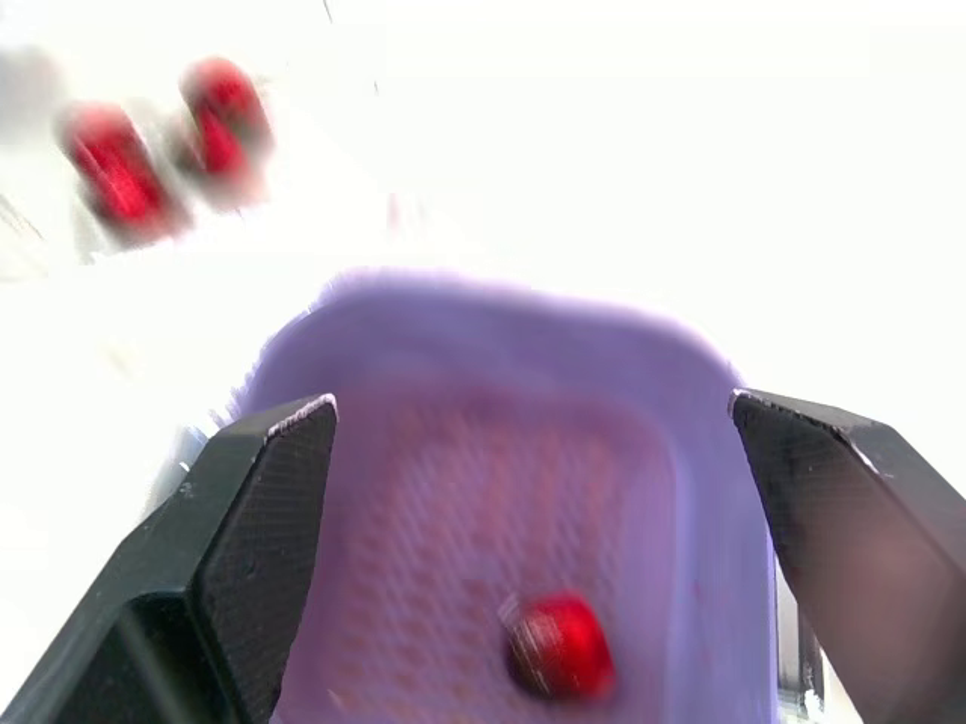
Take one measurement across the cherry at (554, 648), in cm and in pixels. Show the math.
Real size ≈ 3.2 cm
Endpoints: (508, 652), (607, 644)
Size in the image = √((607 − 508)² + (652 − 644)²) = 99 px
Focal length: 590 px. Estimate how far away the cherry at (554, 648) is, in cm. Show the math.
Distance from the camera = focal length × real size / size in the image = 590 × 3.2 / 99 = 19.1 cm
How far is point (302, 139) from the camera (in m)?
0.286
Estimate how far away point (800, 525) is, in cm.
7.9
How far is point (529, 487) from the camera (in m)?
0.209
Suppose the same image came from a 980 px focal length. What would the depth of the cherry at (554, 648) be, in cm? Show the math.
Distance from the camera = focal length × real size / size in the image = 980 × 3.2 / 99 = 31.7 cm
